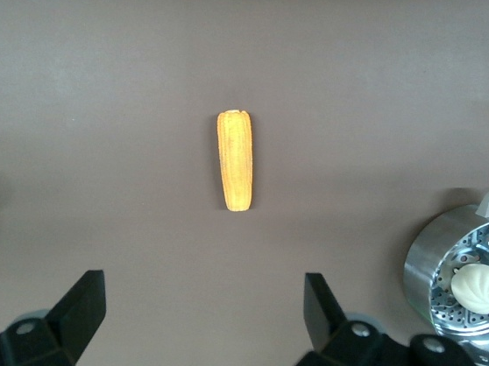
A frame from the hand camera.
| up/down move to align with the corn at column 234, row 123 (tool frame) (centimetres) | up 7 |
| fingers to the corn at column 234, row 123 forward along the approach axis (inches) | 14 |
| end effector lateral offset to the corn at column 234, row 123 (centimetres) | right 2 |
